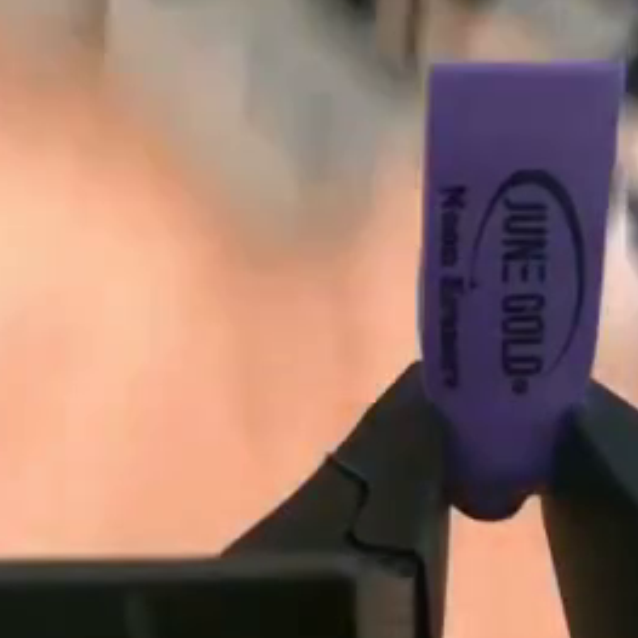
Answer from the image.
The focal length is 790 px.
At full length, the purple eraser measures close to 5 centimeters.
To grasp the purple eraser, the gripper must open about 2 centimeters.
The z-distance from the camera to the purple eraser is 8 centimeters.
